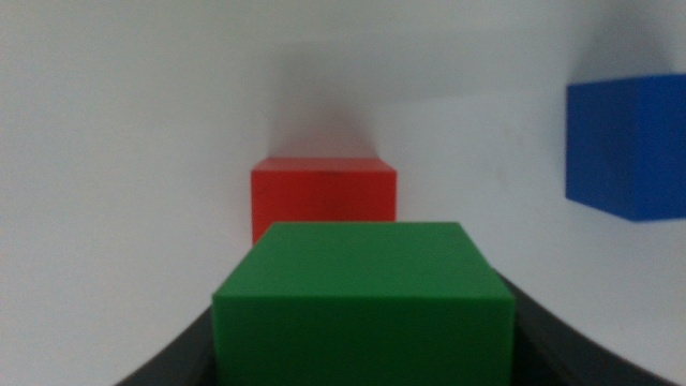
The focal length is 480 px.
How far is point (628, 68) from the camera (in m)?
0.205
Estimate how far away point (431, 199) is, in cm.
21.2
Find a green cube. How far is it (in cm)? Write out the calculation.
Position in the image: (358, 303)
Edges: (212, 304), (513, 304)
Size in the image = 513 - 212 = 301 px
Real size ≈ 5.2 cm
Distance = focal length × real size / size in the image = 480 × 5.2 / 301 = 8.3 cm
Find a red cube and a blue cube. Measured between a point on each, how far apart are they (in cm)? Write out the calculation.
Red cube: pixel (306, 189), depth ≈ 15.9 cm
Blue cube: pixel (625, 112), depth ≈ 16.9 cm
Difference in the image plane ≈ 11.3 cm
Depth difference = 16.9 - 15.9 = 1.0 cm
Distance = √(difference in the image plane² + depth difference²) = √(11.3² + 1.0²) = 11.3 cm
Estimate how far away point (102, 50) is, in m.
0.201
